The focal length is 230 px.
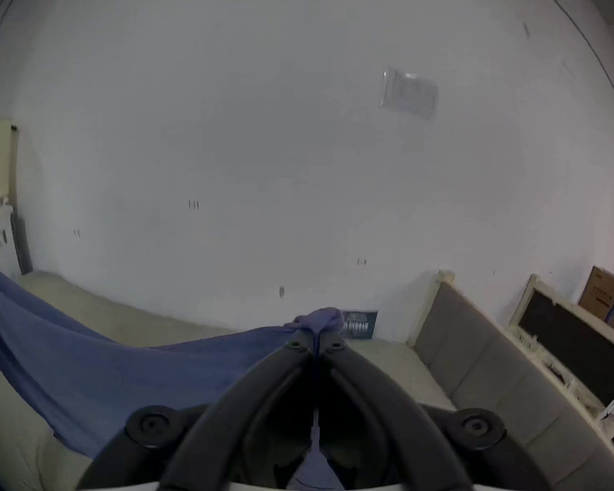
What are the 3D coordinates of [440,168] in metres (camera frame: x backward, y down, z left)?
(-0.693, -0.265, -0.467)

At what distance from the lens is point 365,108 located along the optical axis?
0.63 m

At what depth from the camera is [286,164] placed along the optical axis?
2.256 ft

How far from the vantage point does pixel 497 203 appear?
0.73m

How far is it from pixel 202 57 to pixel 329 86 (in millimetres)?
447

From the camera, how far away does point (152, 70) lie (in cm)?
55.0

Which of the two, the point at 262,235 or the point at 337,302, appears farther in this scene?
the point at 337,302

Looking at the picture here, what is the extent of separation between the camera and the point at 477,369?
501mm

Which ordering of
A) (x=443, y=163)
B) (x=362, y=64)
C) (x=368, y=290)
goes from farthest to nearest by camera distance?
(x=368, y=290), (x=443, y=163), (x=362, y=64)

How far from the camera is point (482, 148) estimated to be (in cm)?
66.4

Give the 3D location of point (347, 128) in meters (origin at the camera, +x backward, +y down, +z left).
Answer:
(-0.654, -0.362, -0.125)

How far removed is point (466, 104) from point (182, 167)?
1.04 meters

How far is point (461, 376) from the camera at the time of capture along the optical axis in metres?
0.55

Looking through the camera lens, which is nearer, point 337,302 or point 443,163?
point 443,163

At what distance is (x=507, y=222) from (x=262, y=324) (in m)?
1.13

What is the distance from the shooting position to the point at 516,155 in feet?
2.17

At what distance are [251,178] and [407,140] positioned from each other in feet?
1.73

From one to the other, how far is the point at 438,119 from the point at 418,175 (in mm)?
219

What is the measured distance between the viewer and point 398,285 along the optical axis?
834mm

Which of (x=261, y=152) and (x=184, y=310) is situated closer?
(x=261, y=152)

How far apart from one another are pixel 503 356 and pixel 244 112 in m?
1.03

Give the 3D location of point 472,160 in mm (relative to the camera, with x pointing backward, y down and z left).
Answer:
(-680, -311, -614)

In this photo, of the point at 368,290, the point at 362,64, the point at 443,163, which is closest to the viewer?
the point at 362,64
